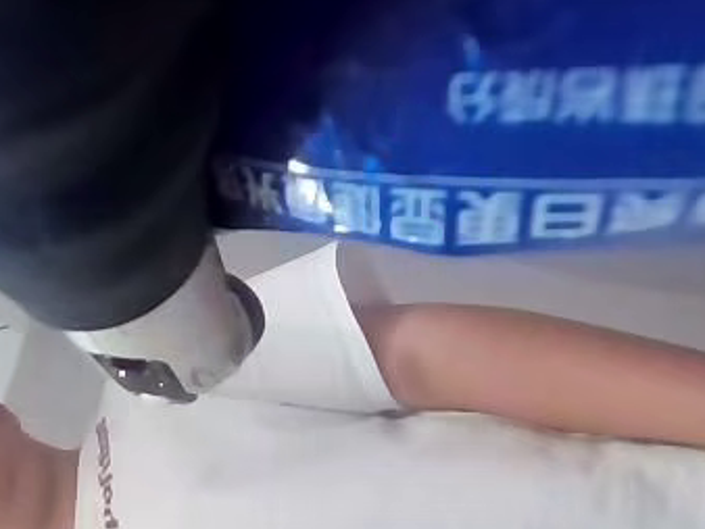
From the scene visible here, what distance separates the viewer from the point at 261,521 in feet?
1.59

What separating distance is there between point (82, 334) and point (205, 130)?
4.3 cm

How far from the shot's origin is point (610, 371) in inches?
20.01

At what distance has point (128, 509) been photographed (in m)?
0.54

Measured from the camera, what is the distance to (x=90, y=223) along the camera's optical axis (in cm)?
7.3

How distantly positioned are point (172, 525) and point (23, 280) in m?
0.49

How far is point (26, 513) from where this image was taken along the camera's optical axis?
0.54m

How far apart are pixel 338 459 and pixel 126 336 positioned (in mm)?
432

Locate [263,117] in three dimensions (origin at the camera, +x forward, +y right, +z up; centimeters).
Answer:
(9.9, -1.4, 2.3)

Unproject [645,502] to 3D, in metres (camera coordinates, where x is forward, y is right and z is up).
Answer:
(0.468, 0.190, -0.160)

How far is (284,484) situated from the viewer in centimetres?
49.8

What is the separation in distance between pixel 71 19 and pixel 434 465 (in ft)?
1.56

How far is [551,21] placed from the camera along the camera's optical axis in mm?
104

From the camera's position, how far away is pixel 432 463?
49.3 centimetres

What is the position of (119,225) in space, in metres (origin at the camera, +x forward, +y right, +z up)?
(0.076, -0.029, 0.005)

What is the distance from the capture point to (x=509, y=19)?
0.341 feet
